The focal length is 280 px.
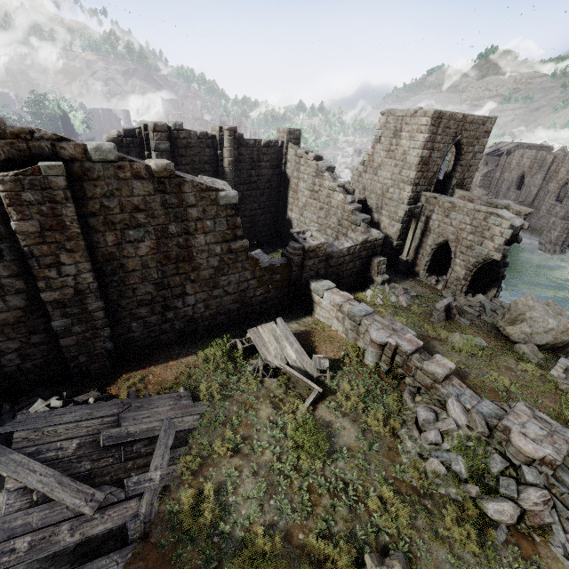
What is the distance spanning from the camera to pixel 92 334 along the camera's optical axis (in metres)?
9.05

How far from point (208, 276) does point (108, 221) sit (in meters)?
3.80

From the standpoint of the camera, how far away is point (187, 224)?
9.62m

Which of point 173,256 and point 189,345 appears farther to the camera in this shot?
point 189,345

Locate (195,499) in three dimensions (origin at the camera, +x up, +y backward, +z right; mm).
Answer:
(-4894, -6484, -2036)

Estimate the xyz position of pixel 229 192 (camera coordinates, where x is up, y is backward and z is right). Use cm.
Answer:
(321, -991, -191)

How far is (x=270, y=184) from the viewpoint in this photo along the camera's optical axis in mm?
21312

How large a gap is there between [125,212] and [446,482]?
443 inches

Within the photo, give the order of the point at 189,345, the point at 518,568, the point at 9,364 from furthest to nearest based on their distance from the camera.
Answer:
1. the point at 189,345
2. the point at 9,364
3. the point at 518,568

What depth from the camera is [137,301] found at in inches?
387

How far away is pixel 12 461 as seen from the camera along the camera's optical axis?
5730 millimetres

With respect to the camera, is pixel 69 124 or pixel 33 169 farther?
pixel 69 124

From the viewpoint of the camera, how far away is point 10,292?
770cm

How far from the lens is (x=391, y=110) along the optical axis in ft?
61.1

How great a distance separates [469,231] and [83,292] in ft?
61.4

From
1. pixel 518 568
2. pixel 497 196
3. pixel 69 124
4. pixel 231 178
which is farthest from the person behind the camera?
pixel 497 196

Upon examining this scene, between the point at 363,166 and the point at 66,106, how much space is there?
4594 centimetres

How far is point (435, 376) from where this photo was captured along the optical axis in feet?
29.8

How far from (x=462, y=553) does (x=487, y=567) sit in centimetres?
42

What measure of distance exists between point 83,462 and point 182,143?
16.3 metres

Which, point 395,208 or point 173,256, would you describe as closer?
point 173,256

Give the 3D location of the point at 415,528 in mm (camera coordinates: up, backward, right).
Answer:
(-5311, -6191, 2854)

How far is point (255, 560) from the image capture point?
5.44m
